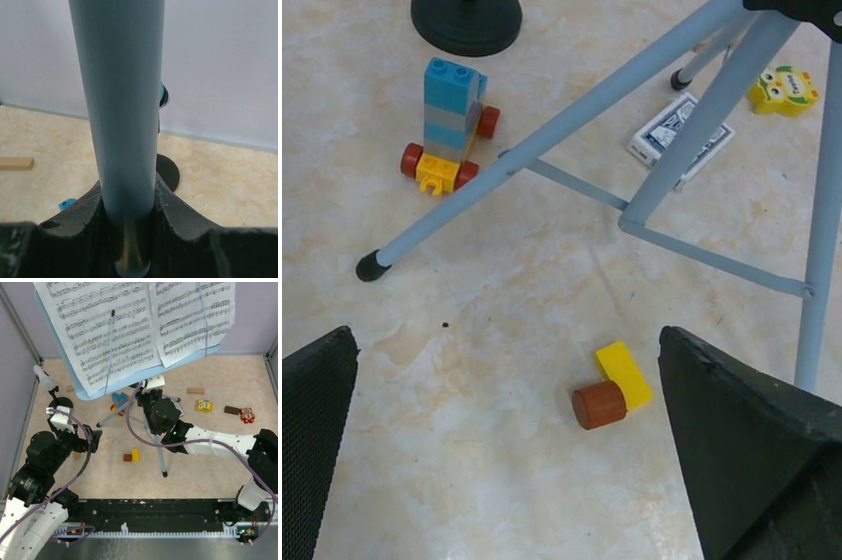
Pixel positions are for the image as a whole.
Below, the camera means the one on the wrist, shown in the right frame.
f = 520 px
viewer distance to the blue-and-orange toy car near (450, 123): 38 cm
the brown cylinder near (609, 393) lateral side relative to the gripper: right
the brown cylinder near (609, 393) approach depth from the jaw tips: 9 cm
